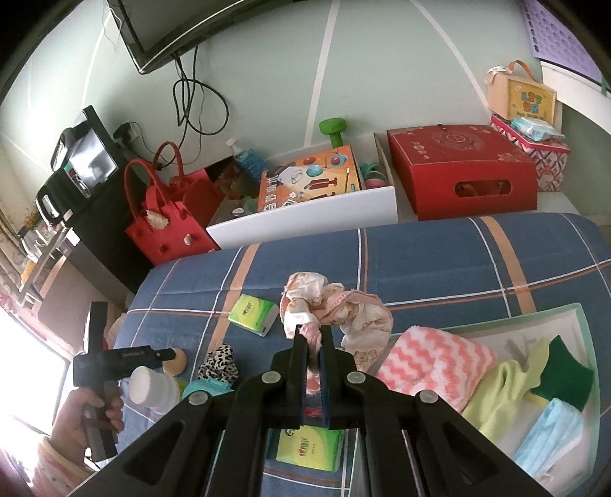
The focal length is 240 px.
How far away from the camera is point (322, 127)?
53.5 centimetres

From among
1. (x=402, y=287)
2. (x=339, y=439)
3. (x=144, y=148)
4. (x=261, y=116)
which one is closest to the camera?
(x=339, y=439)

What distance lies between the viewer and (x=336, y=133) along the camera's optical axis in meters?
0.537

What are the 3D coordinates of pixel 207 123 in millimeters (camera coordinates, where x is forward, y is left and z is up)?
(564, 309, 443)

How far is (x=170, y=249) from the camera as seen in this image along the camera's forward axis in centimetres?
57.9

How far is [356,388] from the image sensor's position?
0.236 feet

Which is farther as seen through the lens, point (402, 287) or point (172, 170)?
point (172, 170)

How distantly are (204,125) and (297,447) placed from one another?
78.9 centimetres

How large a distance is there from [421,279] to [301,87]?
562mm

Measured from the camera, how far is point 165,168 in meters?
0.676

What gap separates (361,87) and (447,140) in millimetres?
260

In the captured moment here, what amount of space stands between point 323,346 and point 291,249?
31.3 centimetres

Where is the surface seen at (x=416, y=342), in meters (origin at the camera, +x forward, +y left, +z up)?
(0.179, -0.091, -0.062)

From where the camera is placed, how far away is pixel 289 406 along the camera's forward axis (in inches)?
2.67

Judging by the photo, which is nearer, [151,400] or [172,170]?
[151,400]

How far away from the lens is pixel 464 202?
0.388 metres

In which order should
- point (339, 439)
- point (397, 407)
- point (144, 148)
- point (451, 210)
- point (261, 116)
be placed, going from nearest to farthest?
point (397, 407) → point (339, 439) → point (451, 210) → point (261, 116) → point (144, 148)

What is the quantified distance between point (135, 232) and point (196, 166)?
30.2 centimetres

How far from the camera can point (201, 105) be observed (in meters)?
0.520

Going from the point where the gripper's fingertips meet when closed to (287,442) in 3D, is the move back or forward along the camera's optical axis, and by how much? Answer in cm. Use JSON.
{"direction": "forward", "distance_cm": 6.2}

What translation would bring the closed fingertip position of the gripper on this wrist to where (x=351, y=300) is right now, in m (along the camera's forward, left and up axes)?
(0.002, -0.023, 0.019)

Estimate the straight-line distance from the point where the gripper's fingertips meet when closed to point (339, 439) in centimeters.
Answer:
13.8

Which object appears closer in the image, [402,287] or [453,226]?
[402,287]

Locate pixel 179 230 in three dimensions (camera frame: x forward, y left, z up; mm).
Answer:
(529, 330, 99)

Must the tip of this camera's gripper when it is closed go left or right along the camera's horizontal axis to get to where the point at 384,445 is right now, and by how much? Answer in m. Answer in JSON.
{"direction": "right", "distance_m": 0.018}

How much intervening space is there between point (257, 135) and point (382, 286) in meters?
0.577

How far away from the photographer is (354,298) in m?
0.131
